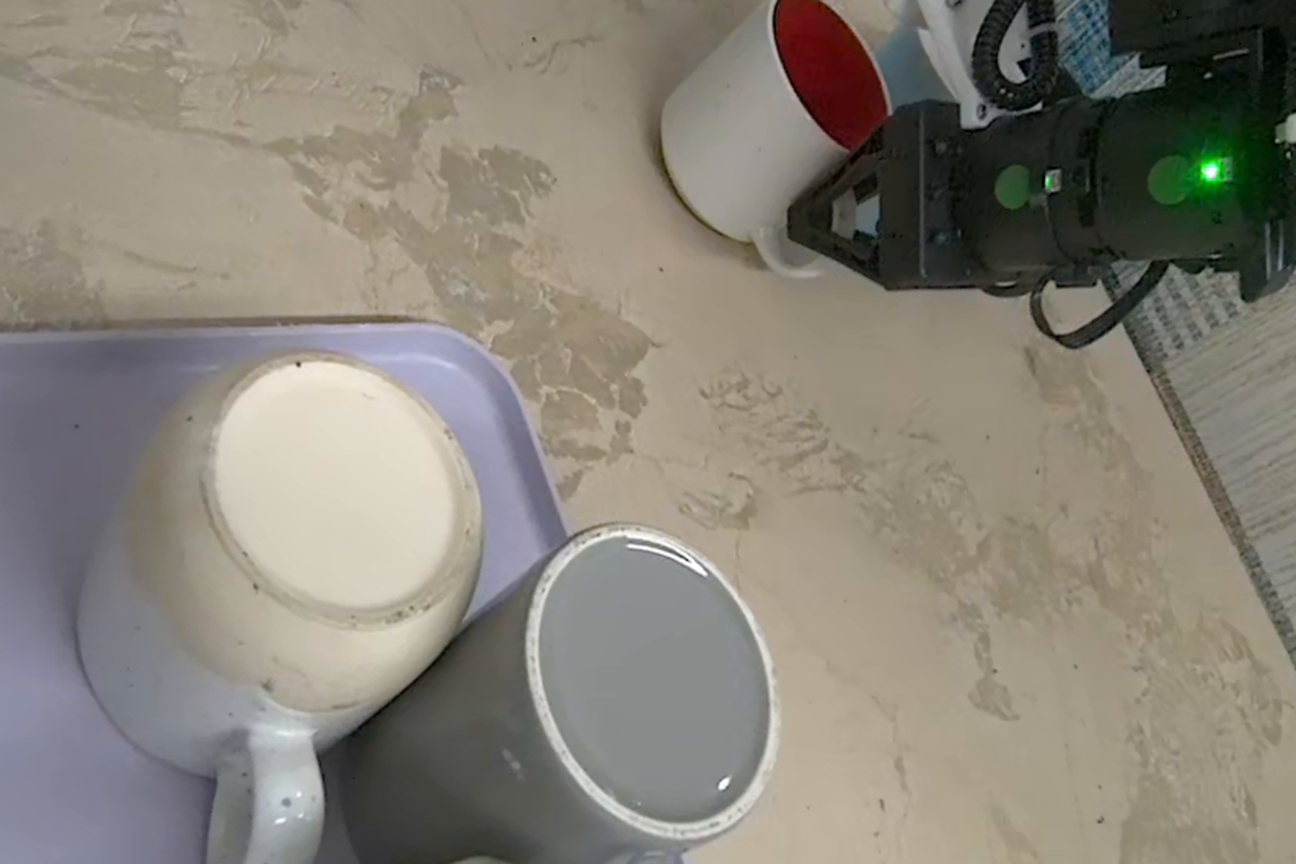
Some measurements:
1. To centre the white mug located at (277, 586) in the next shot, should the wrist yaw right or left?
left
2. Which way should a virtual pan shift the view, left or right, so that the white mug located at (277, 586) drifts toward the centre?
left
